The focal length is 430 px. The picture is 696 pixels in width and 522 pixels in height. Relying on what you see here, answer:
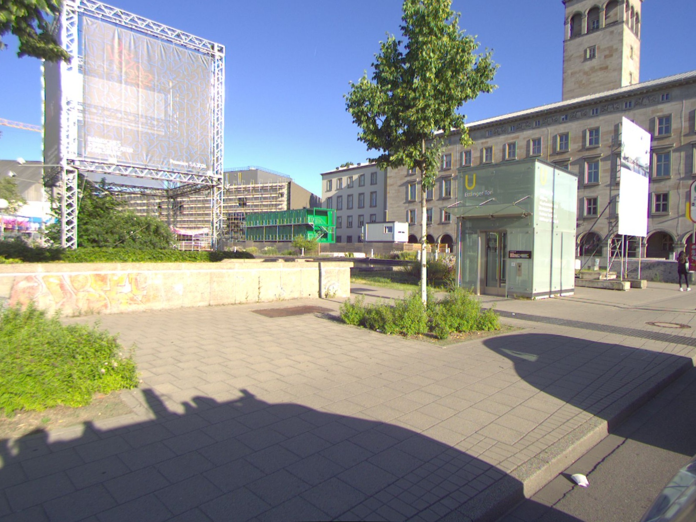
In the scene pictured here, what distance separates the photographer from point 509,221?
13.9m

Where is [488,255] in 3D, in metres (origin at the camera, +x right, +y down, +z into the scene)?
(4.83, -0.20, 14.85)

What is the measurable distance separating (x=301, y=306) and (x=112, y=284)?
3.75m

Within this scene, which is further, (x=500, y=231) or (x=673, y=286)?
(x=673, y=286)

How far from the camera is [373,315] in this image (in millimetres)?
7784

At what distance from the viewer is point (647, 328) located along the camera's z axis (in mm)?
8316

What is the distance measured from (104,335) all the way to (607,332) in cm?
836

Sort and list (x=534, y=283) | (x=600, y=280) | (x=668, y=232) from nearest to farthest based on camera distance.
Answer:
(x=534, y=283), (x=600, y=280), (x=668, y=232)

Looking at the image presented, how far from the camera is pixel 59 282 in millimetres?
7587

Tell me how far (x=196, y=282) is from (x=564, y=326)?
24.6 feet

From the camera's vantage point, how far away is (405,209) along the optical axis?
75476mm

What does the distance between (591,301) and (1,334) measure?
13.7 meters

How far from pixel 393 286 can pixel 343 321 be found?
305 inches

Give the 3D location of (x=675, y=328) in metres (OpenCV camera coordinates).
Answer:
(6.32, 1.25, 8.37)

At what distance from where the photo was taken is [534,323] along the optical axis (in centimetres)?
866

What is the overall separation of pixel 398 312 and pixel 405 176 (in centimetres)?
7010

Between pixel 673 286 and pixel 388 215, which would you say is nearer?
pixel 673 286

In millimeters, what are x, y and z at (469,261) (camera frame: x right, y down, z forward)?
(4197, 18, 14991)

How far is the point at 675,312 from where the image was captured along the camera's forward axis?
34.4ft

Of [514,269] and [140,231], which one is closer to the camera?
[514,269]

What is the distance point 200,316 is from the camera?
312 inches

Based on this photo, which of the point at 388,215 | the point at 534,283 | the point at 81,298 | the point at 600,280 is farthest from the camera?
the point at 388,215

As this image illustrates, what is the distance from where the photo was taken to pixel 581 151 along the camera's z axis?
177ft
